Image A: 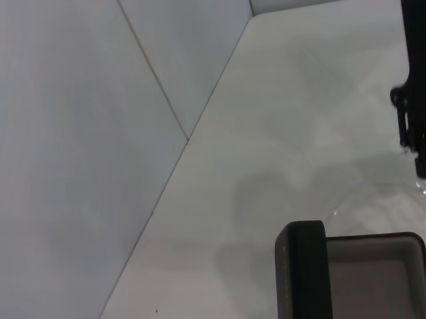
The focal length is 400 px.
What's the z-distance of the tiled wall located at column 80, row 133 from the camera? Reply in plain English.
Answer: Around 45 cm.
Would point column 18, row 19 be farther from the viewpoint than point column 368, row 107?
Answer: Nope.
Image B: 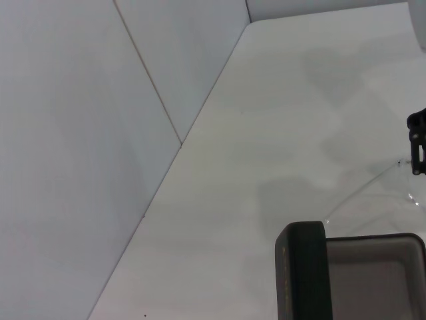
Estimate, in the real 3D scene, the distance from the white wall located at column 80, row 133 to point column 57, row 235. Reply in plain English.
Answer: Around 11 cm, point to point.
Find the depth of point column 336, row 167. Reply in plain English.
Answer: I'd say 53 cm.
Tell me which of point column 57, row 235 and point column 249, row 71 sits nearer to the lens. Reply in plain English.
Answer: Point column 57, row 235, by the look of it.
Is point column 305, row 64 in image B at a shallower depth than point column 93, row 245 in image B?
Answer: Nope.
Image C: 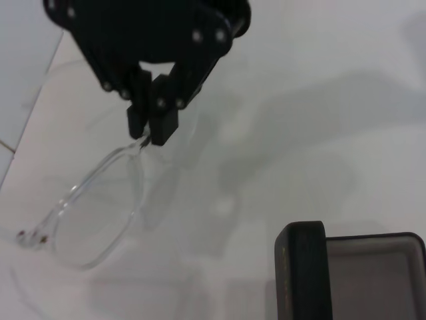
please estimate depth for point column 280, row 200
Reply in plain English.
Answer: The camera is 33 cm from point column 280, row 200.
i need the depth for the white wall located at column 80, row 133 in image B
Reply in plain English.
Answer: Its depth is about 45 cm.
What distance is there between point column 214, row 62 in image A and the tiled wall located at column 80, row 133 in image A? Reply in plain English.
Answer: Roughly 36 cm in a straight line.
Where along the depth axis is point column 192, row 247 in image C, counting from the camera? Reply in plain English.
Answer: 33 cm.
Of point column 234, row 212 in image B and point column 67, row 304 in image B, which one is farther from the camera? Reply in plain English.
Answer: Point column 234, row 212 in image B.
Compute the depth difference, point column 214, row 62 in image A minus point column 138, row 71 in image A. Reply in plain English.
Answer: That's about 20 cm.
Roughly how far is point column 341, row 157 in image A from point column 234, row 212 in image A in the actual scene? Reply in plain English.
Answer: approx 16 cm
